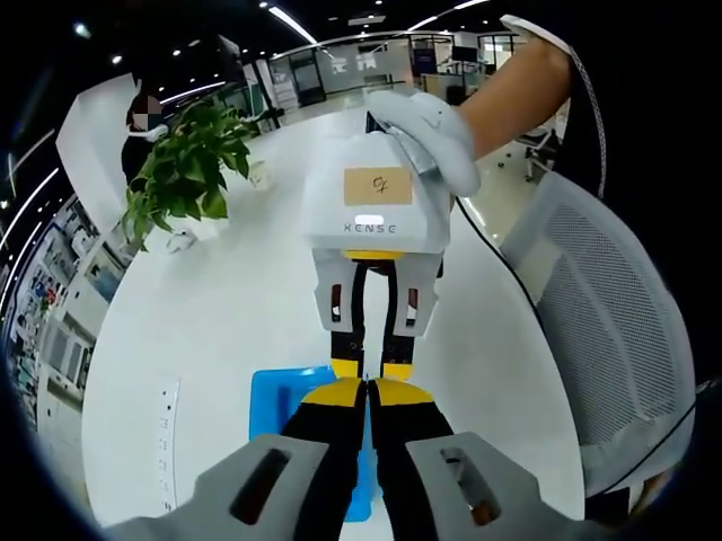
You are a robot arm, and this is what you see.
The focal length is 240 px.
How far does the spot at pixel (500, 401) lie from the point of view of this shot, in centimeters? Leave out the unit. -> 21.1
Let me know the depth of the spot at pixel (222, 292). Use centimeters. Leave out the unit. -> 40.1
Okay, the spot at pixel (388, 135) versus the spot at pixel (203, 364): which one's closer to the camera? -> spot at pixel (388, 135)
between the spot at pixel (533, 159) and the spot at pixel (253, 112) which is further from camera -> spot at pixel (533, 159)
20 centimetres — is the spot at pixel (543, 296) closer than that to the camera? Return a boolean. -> False
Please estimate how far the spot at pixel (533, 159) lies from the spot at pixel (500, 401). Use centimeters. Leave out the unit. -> 246.6
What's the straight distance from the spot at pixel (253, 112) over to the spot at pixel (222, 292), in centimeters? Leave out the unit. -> 145.5
